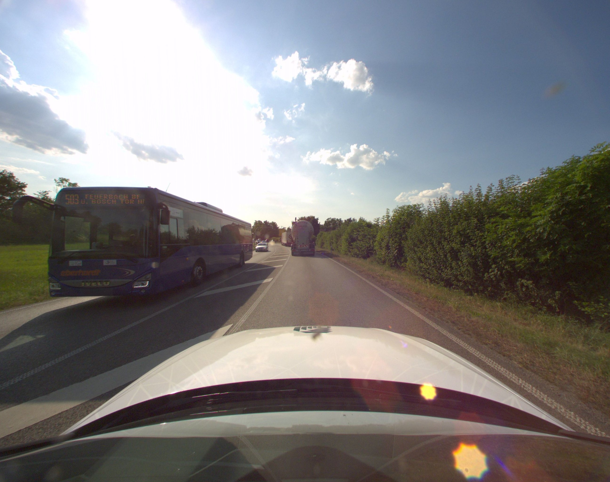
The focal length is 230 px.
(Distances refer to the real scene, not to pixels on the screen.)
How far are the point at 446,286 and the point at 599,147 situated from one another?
4.75 meters

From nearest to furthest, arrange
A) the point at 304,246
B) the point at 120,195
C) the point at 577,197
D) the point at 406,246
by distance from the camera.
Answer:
the point at 577,197, the point at 120,195, the point at 406,246, the point at 304,246

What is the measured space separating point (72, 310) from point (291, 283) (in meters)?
5.79

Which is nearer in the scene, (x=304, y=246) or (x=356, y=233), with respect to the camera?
(x=356, y=233)

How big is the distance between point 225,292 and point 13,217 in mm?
60357

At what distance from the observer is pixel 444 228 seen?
7724mm

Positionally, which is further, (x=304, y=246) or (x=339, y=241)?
(x=339, y=241)

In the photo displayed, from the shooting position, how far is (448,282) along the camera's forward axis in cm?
762

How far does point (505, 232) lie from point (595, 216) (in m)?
1.32

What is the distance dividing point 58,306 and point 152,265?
2.23 meters

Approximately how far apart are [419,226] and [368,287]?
4.15 metres

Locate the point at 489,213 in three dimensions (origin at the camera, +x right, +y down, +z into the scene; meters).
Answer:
(5.00, -0.73, 6.35)

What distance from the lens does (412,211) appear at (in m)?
12.8

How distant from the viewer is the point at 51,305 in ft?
19.3

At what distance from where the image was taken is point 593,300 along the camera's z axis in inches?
166

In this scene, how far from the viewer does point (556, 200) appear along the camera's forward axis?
4637mm

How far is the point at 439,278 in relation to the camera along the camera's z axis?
26.0 ft

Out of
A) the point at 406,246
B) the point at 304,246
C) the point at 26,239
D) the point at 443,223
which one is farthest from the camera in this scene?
the point at 26,239

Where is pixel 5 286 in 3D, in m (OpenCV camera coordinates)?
(-11.83, 1.80, 8.88)

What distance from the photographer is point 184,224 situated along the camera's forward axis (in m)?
6.67

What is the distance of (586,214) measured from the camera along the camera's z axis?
4307 millimetres

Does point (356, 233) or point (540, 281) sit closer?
point (540, 281)

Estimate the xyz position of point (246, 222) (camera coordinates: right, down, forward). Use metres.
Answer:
(-4.32, -1.20, 15.65)
